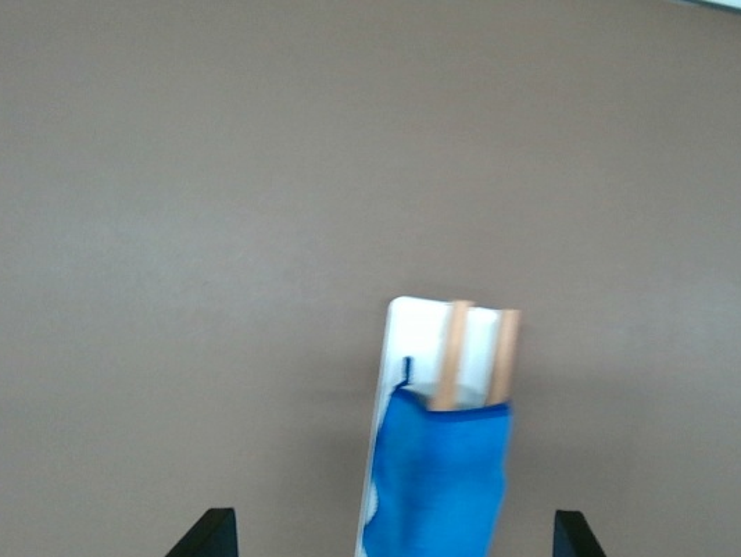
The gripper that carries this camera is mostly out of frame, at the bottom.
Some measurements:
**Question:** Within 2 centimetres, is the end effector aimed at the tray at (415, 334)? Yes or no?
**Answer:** No.

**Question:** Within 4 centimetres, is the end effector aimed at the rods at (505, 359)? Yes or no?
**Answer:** No.

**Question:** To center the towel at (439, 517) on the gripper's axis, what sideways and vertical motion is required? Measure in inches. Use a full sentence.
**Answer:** The in-plane displacement from the gripper axis to the towel at (439, 517) amounts to 0.7 inches to the right and 2.8 inches down.

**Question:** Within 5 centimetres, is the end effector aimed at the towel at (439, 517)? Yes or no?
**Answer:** No.

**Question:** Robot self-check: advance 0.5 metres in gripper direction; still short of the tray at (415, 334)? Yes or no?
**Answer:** No.

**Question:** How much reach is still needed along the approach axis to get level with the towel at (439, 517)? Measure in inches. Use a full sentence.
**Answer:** The along-axis distance from the fingertips to the towel at (439, 517) works out to 7.2 inches.

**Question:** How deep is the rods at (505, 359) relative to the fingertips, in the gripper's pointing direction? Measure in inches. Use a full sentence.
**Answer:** In the pointing direction, the distance still to close between the jaws and the rods at (505, 359) is 8.7 inches.

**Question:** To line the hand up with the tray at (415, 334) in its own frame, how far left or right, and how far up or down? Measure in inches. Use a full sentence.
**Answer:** To center the tray at (415, 334) on the tool axis, the gripper moves 0.1 inches to the left and 1.5 inches up.

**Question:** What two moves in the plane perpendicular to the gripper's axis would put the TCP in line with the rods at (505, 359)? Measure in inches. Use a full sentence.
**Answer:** Aligning the claw with the rods at (505, 359) in the tool frame takes 2.5 inches to the right and 1.1 inches up.

